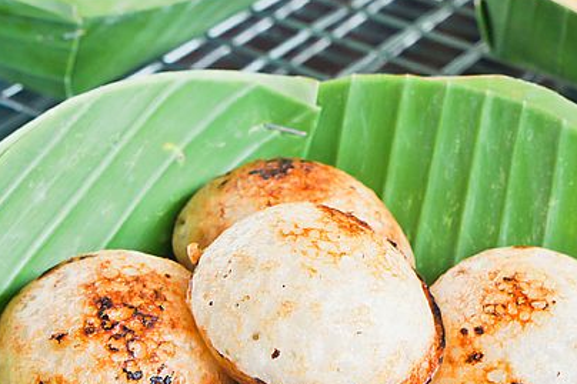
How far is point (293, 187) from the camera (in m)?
0.341
